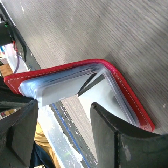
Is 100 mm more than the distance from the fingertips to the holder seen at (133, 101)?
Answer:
yes
